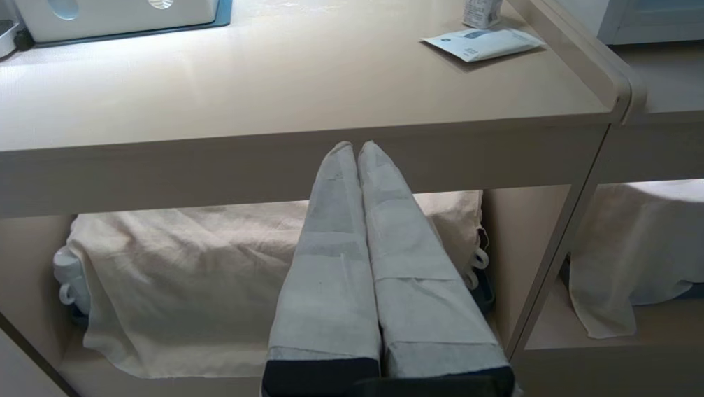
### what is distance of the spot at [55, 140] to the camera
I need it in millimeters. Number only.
458

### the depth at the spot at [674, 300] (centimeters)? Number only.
88.1

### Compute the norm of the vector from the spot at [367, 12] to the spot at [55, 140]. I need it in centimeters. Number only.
46.0

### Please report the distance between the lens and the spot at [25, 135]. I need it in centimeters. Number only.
46.6

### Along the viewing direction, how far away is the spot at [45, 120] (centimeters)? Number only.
48.7

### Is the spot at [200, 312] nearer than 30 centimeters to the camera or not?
nope

